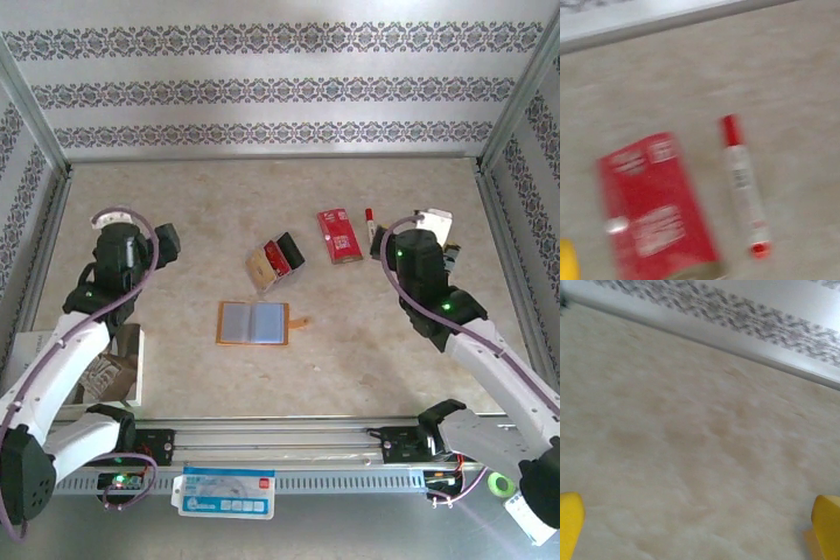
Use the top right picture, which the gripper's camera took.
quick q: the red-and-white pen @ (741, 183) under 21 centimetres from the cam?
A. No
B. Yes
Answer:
A.
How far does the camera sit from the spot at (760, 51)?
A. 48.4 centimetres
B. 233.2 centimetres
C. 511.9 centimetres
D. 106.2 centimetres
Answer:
A.
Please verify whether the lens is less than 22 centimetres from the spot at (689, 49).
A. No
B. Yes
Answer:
A.
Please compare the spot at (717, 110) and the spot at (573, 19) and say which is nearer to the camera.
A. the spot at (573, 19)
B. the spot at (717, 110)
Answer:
B.
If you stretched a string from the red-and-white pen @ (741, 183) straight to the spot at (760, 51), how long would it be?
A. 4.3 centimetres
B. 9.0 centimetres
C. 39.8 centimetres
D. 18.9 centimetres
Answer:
D.
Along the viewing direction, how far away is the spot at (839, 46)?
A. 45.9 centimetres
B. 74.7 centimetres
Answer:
A.
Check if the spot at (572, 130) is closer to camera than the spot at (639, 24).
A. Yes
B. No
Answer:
A.
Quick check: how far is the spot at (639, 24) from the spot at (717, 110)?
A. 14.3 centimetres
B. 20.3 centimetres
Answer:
B.
